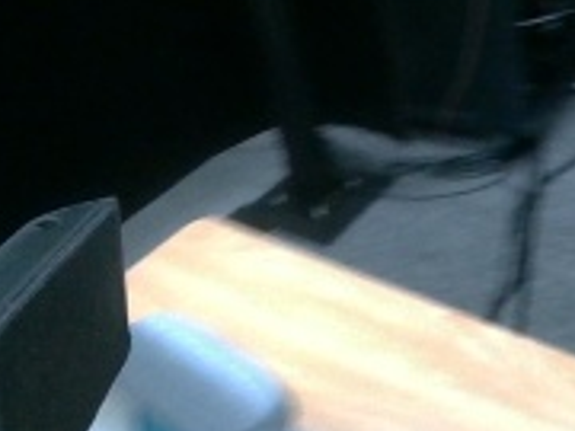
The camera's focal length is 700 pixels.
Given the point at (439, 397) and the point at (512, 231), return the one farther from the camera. point at (512, 231)
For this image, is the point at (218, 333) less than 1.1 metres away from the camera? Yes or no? Yes.
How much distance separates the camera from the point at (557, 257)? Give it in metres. 1.46
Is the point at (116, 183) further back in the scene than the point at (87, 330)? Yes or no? Yes.
